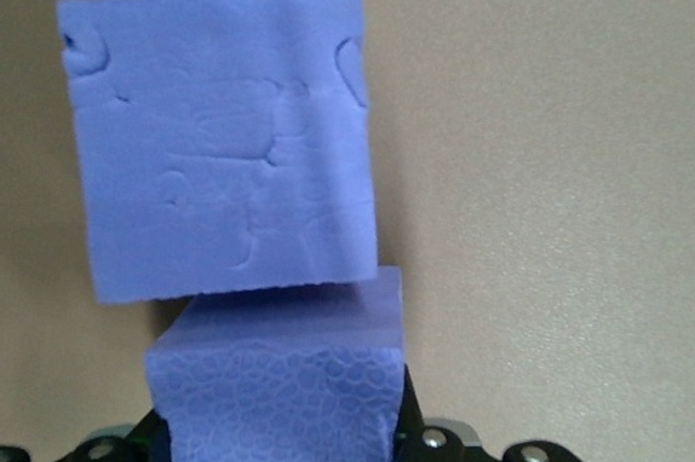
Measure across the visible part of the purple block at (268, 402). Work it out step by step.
Actual size ≈ 5.4 cm
Edge pixels: (155, 408), (401, 397)
Apparent size = √((401 - 155)² + (408 - 397)²) = 246 px
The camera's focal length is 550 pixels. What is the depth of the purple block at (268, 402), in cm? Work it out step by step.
Distance from the camera = focal length · actual size / apparent size = 550 · 5.4 / 246 = 12.1 cm
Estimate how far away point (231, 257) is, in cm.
11.2
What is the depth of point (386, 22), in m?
0.167
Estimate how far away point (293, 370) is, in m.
0.118
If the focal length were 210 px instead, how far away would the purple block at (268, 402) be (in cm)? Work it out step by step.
Distance from the camera = focal length · actual size / apparent size = 210 · 5.4 / 246 = 4.6 cm
